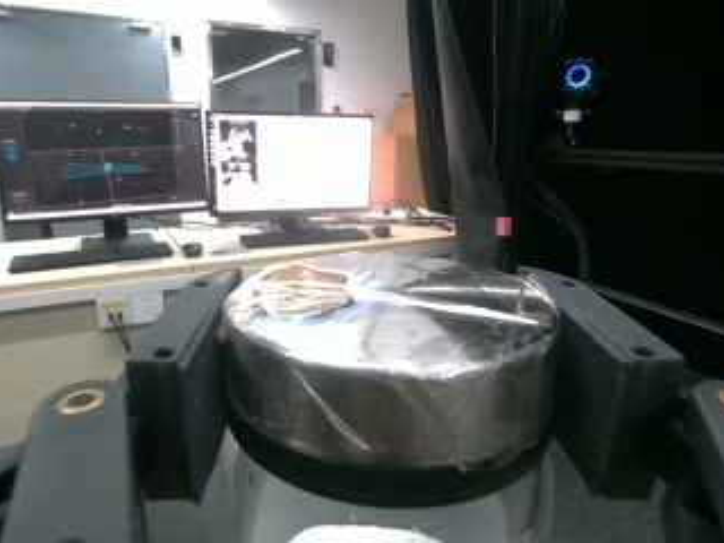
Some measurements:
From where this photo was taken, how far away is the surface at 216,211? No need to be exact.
1.6 m.
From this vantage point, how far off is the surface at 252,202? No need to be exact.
1.7 m.
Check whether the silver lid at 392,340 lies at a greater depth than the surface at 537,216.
Nope.
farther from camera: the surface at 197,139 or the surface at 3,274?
The surface at 197,139.
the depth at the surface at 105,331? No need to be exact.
1.2 m.
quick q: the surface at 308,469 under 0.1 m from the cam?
Yep.
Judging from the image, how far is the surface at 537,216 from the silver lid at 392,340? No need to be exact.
1.5 m.
